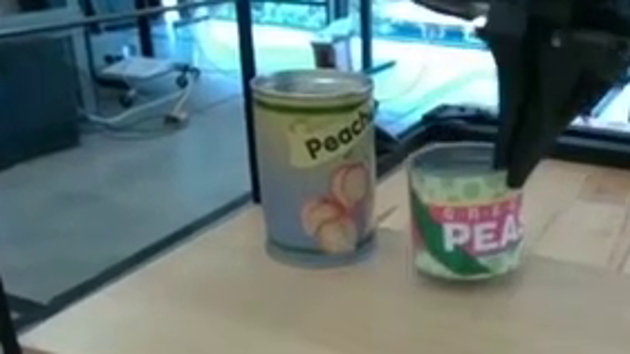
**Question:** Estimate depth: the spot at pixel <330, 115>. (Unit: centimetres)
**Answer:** 38.6 centimetres.

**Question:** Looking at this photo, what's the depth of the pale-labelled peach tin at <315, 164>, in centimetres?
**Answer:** 39.3 centimetres.

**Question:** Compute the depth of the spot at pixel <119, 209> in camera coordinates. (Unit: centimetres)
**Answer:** 283.9 centimetres.

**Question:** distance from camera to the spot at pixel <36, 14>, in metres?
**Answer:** 3.775 metres.

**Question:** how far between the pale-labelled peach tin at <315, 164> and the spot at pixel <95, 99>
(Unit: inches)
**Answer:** 143.7 inches.

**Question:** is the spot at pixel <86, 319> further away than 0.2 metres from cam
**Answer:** Yep.

